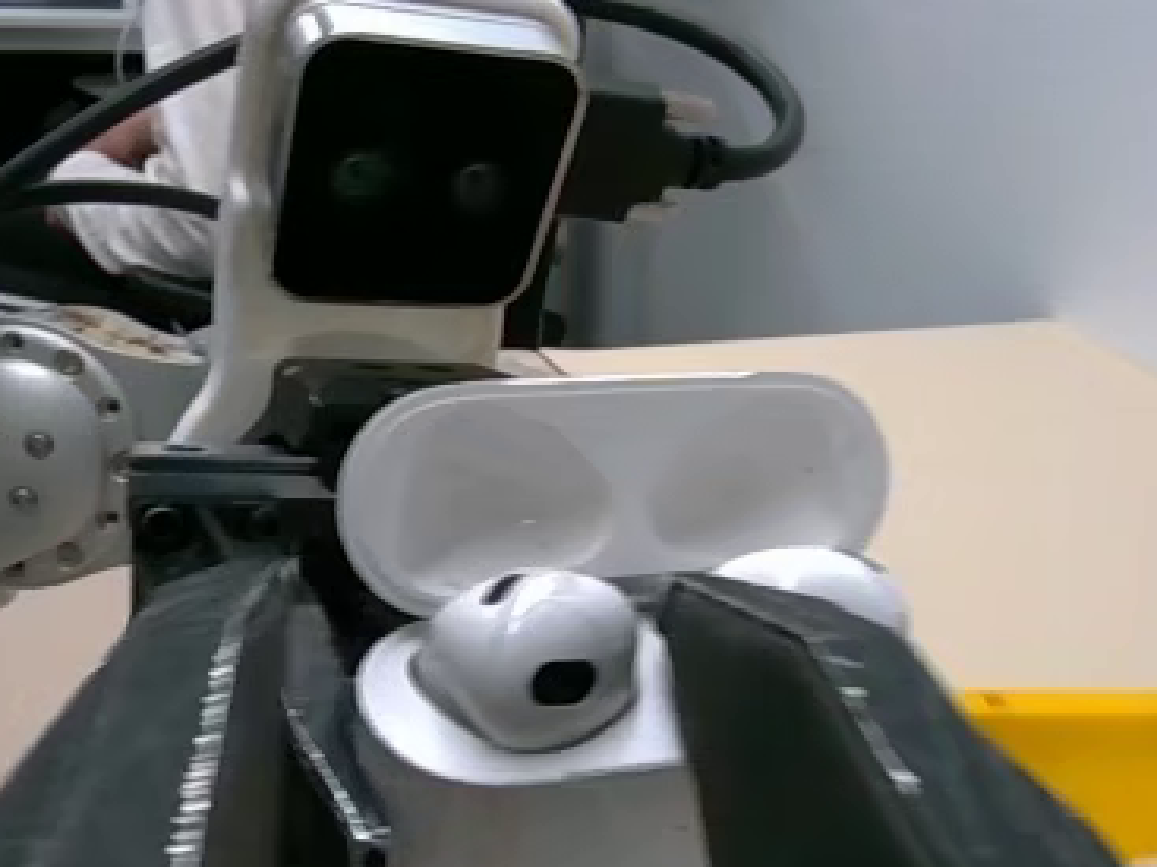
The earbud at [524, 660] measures 0.020 meters across.
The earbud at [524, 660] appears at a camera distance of 0.111 meters.
